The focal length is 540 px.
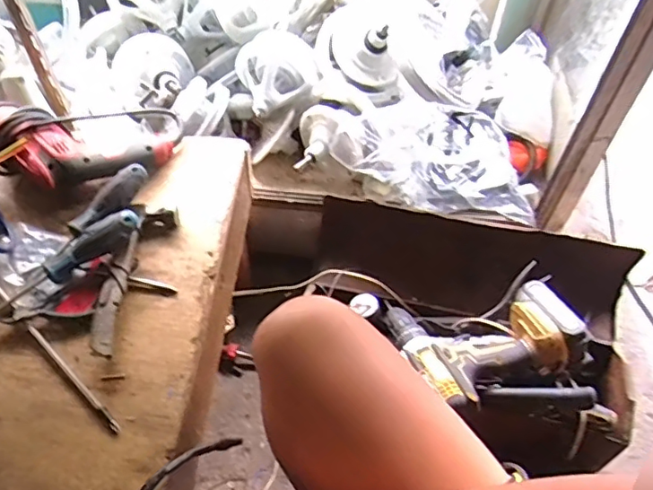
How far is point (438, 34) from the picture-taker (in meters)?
0.864

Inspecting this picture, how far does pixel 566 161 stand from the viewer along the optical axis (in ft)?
2.535

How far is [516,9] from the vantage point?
1080 mm

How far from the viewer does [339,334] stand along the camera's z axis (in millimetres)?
462

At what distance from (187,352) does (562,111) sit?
677 mm

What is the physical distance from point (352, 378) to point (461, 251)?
1.415ft

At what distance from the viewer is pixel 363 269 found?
87.2 cm

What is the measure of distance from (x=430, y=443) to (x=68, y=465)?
326 millimetres

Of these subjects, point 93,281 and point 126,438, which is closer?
point 126,438

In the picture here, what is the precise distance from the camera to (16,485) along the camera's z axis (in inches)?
18.63

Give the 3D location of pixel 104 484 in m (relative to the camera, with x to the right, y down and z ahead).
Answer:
(-0.200, 0.215, 0.477)

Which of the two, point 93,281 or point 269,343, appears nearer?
point 269,343

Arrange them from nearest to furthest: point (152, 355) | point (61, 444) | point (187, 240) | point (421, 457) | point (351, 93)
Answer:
point (421, 457), point (61, 444), point (152, 355), point (187, 240), point (351, 93)

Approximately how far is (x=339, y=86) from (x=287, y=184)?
0.605 feet

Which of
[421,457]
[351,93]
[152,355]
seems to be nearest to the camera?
[421,457]

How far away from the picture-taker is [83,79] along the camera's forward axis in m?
0.944

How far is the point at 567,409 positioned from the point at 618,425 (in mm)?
64

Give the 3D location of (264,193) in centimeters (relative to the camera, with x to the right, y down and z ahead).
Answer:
(-10.1, -8.3, 87.3)

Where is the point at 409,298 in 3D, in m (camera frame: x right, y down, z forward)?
(0.128, 0.083, 0.859)

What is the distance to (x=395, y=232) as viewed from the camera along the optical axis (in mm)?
838

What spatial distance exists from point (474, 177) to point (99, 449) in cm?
61.7

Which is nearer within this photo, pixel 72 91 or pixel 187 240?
pixel 187 240

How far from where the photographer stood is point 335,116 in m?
0.821
